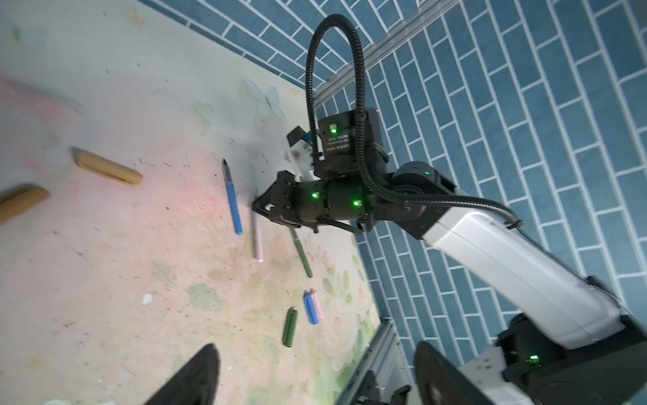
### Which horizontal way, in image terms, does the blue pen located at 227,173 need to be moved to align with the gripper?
right

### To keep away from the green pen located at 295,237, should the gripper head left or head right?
right

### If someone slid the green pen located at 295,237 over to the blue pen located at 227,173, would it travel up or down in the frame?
up

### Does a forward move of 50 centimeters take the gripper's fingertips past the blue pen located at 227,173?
yes

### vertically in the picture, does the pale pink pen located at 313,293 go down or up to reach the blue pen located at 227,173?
up

